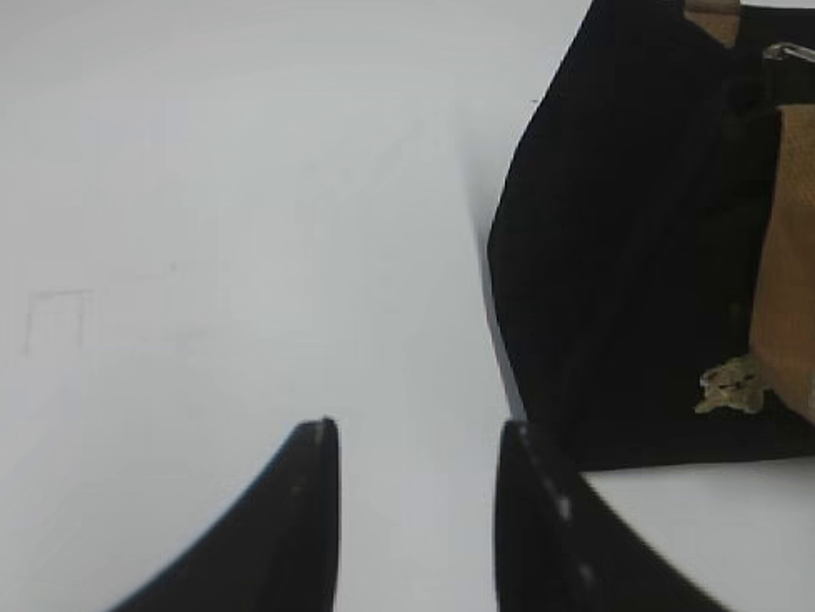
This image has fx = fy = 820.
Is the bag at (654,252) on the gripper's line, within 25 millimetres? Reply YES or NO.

NO

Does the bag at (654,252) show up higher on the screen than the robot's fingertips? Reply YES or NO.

YES

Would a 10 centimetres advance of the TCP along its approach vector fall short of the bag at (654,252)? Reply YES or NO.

NO

